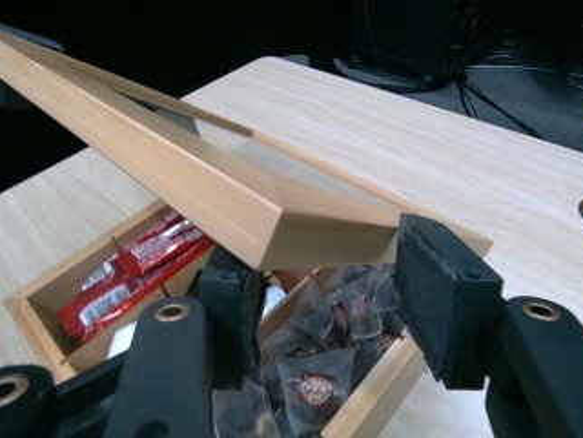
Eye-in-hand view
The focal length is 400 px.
| pixel (549, 31) distance from lens (inches) | 61.0 |
| lens-to-pixel (28, 311) distance (inches) | 10.3 |
| closest between pixel (81, 404) and pixel (378, 314) | pixel (81, 404) |
| closest to lens, pixel (430, 252) or pixel (330, 61) | pixel (430, 252) |
| sensor-to-pixel (511, 369) distance (inches) | 2.6 |
| estimated 3D distance, pixel (549, 31) to pixel (430, 252) (inches) | 75.9 |
| 3D dist pixel (511, 369) to pixel (330, 61) (inches) | 72.6 |
